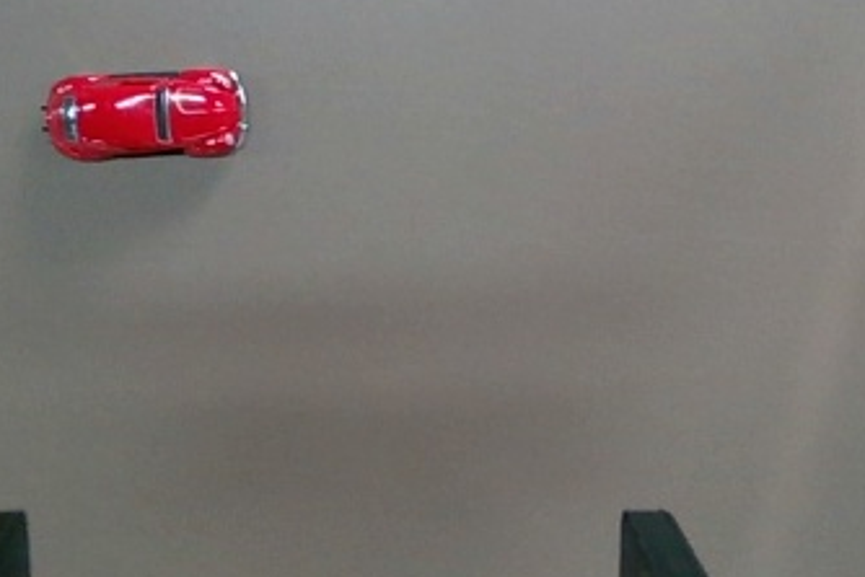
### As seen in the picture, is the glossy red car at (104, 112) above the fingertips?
Yes.

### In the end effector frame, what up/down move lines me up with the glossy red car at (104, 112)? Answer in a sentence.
Measured in the wrist cam image, the glossy red car at (104, 112)'s vertical distance from the end effector's aim line is 0.049 metres up.

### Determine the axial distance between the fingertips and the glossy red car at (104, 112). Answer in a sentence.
To be level with the glossy red car at (104, 112), the gripper must still advance 0.374 metres.

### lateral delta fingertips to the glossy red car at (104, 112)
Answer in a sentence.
The horizontal offset in the image from the tool tip to the glossy red car at (104, 112) is 0.143 metres to the left.

